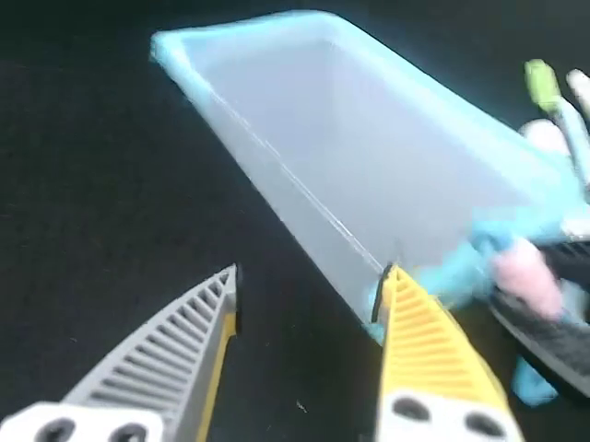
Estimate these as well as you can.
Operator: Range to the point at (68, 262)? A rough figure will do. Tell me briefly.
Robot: 0.21 metres, roughly.
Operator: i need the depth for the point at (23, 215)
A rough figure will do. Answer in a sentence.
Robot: I'd estimate 0.22 metres.
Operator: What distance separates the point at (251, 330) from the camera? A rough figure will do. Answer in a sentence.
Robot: The point at (251, 330) sits about 0.21 metres away.
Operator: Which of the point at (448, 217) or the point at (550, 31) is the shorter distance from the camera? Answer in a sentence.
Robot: The point at (448, 217) is the nearer one.
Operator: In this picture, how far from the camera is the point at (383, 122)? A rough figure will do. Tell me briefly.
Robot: About 0.28 metres from the camera.
